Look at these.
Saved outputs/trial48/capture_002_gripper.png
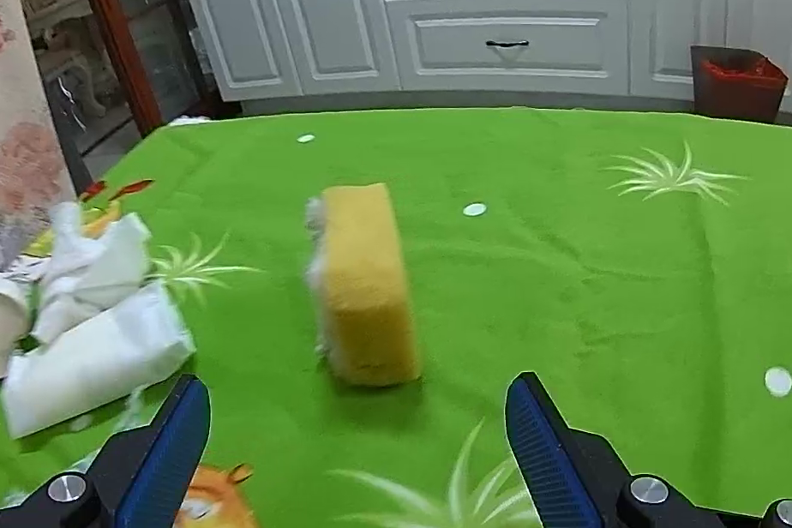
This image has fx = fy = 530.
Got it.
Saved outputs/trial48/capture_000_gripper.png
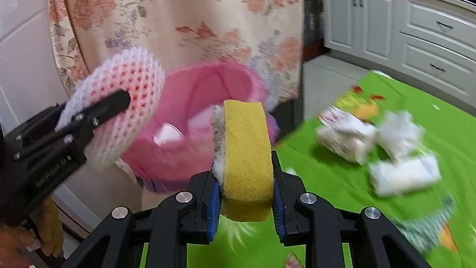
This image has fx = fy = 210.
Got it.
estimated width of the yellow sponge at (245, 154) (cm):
2.8
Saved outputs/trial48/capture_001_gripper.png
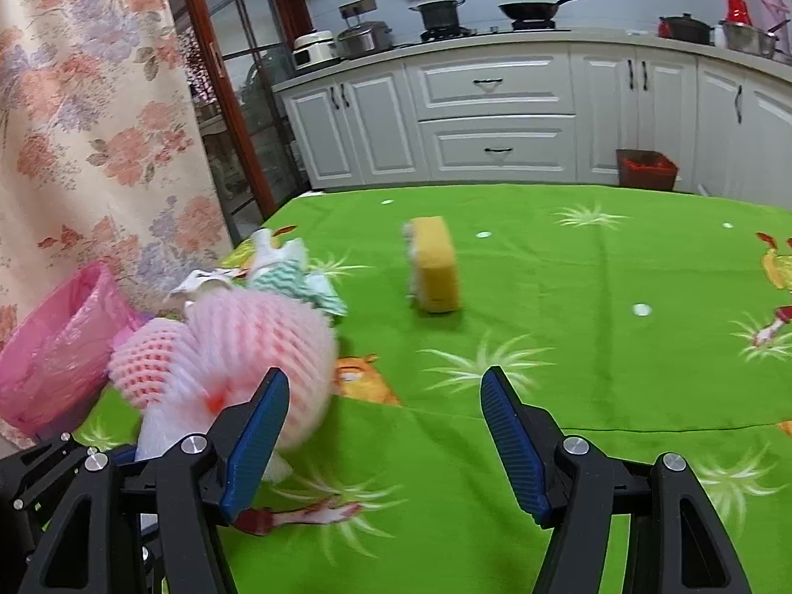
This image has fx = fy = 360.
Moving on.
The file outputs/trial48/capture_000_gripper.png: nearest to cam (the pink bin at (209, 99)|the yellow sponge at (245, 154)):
yellow sponge
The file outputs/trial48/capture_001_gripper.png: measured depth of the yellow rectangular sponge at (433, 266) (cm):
22.4
